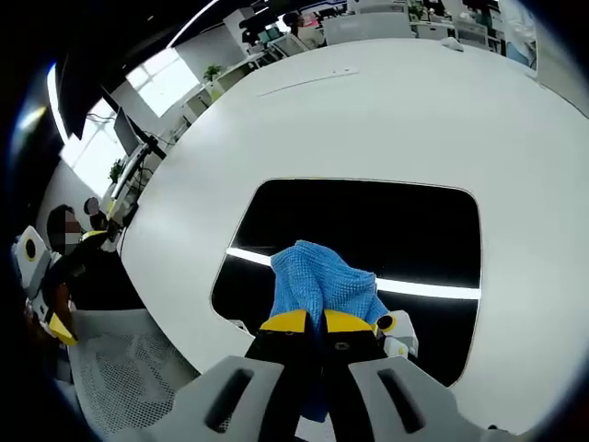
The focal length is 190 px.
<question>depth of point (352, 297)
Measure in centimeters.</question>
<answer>11.0 cm.</answer>
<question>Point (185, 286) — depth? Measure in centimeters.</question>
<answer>20.6 cm.</answer>
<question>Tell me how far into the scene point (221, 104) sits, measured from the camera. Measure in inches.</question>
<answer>25.6 in.</answer>
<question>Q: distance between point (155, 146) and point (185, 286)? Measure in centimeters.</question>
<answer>94.3 cm.</answer>
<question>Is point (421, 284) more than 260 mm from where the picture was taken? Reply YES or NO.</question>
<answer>NO.</answer>
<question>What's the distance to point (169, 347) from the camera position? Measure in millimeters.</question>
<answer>177 mm.</answer>
